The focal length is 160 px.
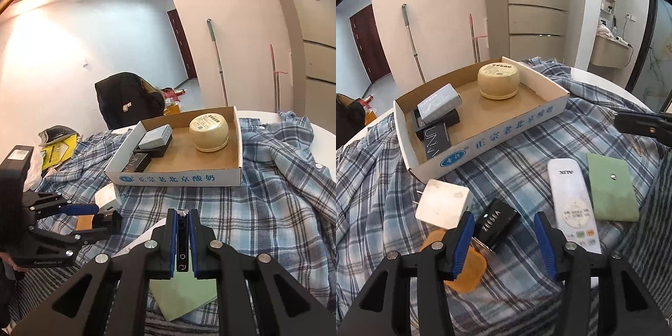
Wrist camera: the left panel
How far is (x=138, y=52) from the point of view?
229.6 cm

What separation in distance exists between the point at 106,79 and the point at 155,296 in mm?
1640

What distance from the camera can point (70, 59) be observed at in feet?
4.367

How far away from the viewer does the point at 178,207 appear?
22.8 cm

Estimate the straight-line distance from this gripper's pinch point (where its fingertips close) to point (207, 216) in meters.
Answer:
0.089

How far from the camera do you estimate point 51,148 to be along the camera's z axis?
578 millimetres

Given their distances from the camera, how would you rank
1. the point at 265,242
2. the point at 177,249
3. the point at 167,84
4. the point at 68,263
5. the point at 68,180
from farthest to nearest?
1. the point at 167,84
2. the point at 68,180
3. the point at 265,242
4. the point at 68,263
5. the point at 177,249

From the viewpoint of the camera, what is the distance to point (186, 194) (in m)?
0.241

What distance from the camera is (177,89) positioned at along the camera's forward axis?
3383mm

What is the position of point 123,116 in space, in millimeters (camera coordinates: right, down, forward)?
(-447, -508, 1479)

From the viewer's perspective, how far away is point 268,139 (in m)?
0.235

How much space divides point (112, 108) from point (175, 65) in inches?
111.80

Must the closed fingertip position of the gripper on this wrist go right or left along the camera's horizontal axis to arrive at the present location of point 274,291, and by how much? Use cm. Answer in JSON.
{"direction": "right", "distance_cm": 3.1}

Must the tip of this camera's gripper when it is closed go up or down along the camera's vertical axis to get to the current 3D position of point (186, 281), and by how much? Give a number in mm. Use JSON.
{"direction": "down", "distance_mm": 82}

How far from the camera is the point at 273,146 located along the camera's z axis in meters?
0.205

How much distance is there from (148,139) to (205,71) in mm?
1392

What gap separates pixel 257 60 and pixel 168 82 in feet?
8.257

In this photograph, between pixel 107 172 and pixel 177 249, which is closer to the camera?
pixel 177 249

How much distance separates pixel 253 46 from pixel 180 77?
299.9 centimetres

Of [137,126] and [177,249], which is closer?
[177,249]

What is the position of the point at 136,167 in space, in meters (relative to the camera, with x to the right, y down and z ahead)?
(-0.059, -0.001, 0.299)

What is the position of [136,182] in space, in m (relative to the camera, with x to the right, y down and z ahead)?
(-0.056, 0.026, 0.277)

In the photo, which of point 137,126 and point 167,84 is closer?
point 137,126

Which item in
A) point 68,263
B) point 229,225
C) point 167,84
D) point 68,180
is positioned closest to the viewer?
point 68,263

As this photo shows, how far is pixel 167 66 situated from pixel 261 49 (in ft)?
8.757

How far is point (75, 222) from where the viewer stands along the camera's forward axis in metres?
0.274

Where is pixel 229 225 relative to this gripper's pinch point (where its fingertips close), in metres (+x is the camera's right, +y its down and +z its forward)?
(0.066, 0.031, 0.052)
